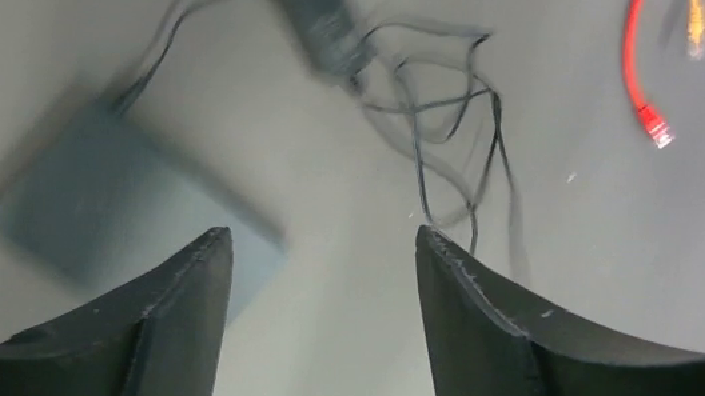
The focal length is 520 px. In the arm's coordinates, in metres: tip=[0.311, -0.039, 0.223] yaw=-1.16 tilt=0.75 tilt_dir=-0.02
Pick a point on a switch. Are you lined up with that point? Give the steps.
Switch: pixel (139, 200)
Spot straight below the gripper: (211, 140)
Error right in the picture ≈ -0.047 m
Error up in the picture ≈ -0.031 m
Picture right, in the arm's axes = (cos(yaw), sin(yaw)) = (cos(-1.16), sin(-1.16)) = (0.399, -0.917)
Picture up, in the arm's axes = (-sin(yaw), cos(yaw)) = (0.917, 0.399)
Move = error right * picture right + error up * picture up = -0.047 * (0.399, -0.917) + (-0.031) * (0.917, 0.399) = (-0.047, 0.031) m
Goal = tip + move = (0.311, -0.039) + (-0.047, 0.031) = (0.264, -0.008) m
Distance to move = sqrt((-0.047)^2 + 0.031^2) = 0.056 m
Lined up (within 0.02 m)? 0.056 >= 0.02, so no
